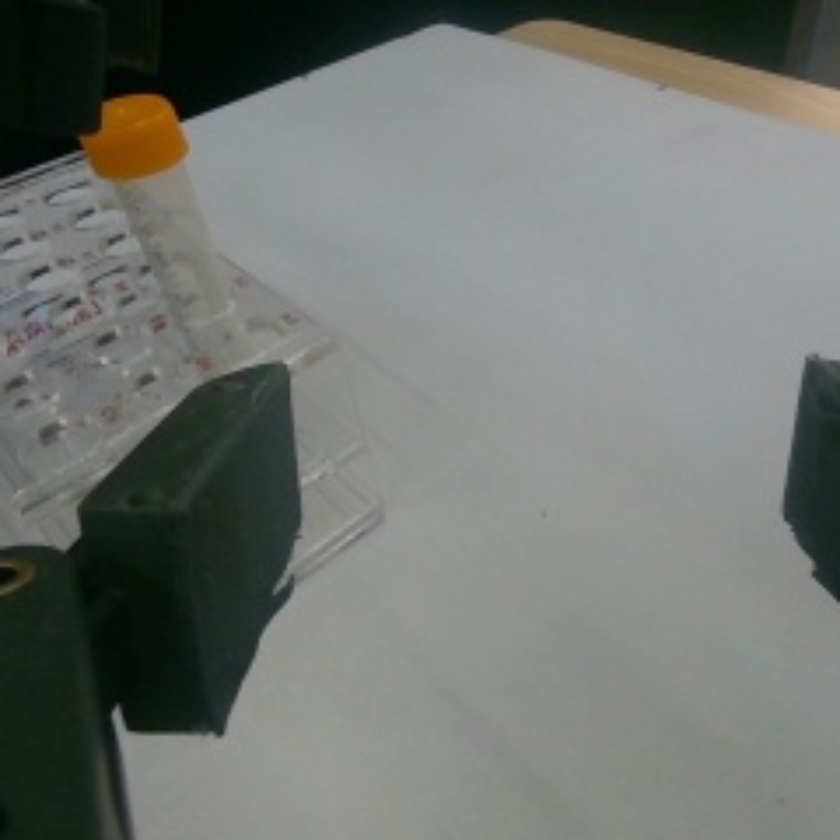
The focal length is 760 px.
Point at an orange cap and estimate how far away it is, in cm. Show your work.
Location: (138, 148)
Edges: (88, 158), (173, 116)
Apparent size = sqrt((173 - 88)^2 + (158 - 116)^2) = 95 px
Real size: about 2.0 cm
Depth = focal length * real size / apparent size = 760 * 2.0 / 95 = 16.0 cm
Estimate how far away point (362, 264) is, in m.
0.338
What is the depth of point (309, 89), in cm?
48.8
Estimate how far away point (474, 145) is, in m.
0.415
